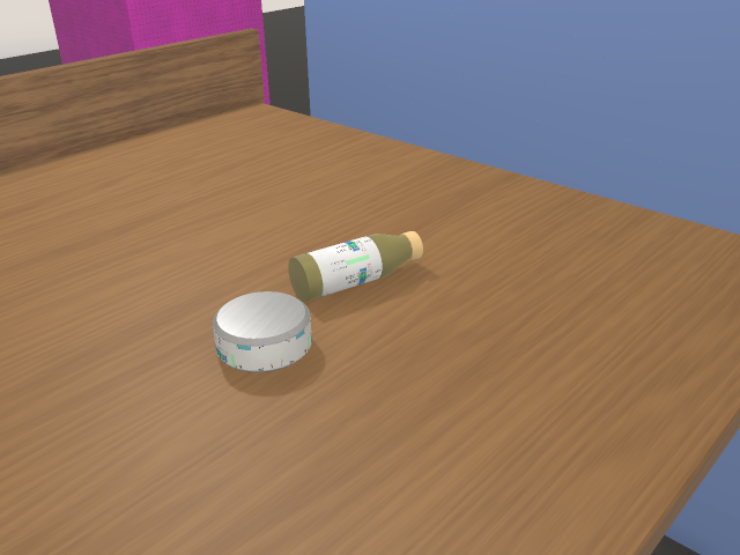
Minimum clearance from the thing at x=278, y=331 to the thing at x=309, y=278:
0.03 metres
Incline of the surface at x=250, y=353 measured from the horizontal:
90 deg
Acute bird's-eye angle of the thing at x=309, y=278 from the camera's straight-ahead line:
59 deg
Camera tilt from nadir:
61 deg
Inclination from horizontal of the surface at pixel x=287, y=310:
0 deg
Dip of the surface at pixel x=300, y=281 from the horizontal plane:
90 deg
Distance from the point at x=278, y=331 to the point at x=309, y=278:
0.10 metres
